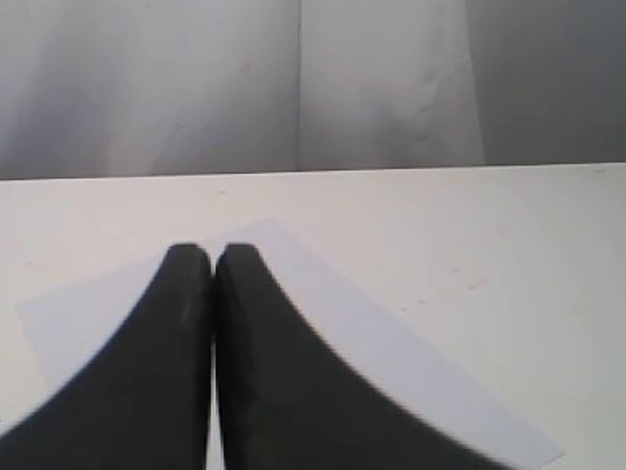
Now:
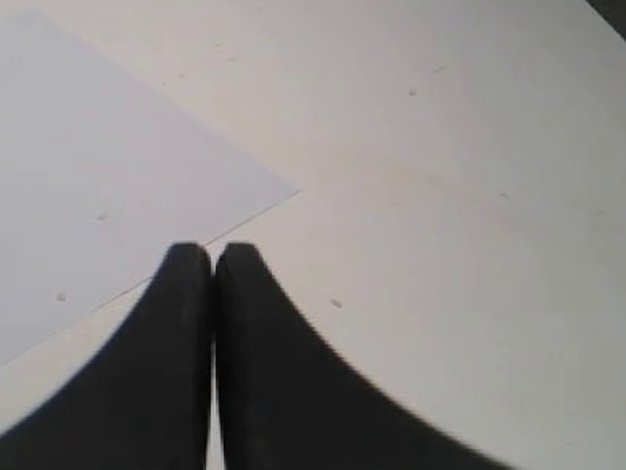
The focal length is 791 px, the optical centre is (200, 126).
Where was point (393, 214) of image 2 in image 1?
out of view
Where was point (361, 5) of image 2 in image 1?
[614, 235]
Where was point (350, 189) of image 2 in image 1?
[622, 457]
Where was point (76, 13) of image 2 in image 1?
[310, 227]
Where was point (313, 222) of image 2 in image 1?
out of view
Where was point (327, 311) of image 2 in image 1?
out of view
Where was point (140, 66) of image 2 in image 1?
[377, 288]
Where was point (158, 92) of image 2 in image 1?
[397, 319]
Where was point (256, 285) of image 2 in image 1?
on the gripper
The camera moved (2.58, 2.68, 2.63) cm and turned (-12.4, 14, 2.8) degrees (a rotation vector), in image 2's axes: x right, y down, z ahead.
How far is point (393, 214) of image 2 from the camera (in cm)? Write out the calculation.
In image 1: out of view, so can't triangulate
Estimated depth ≈ 39.1 cm
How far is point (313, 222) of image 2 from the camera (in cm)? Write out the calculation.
In image 1: out of view, so can't triangulate
Estimated depth ≈ 38.9 cm
